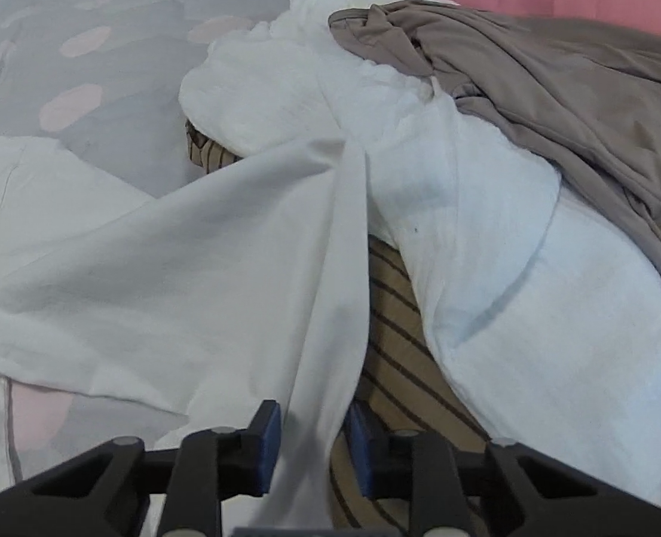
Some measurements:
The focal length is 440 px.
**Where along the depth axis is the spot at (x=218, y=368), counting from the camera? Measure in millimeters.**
218 millimeters

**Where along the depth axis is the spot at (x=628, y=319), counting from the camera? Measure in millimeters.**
139 millimeters

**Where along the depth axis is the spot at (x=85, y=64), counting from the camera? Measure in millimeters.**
412 millimeters

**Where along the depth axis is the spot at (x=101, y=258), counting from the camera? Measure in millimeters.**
217 millimeters

